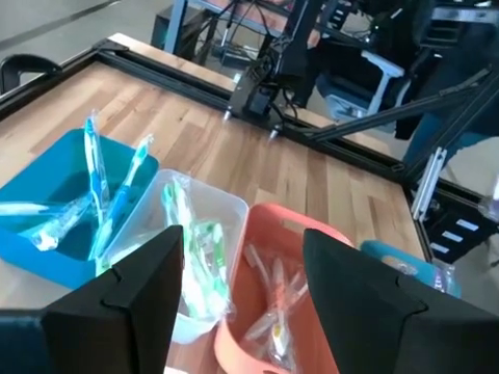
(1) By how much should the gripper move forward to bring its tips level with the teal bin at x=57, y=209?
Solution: 23.9 cm
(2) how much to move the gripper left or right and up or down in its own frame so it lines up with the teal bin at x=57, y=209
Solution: Left by 18.2 cm, down by 8.9 cm
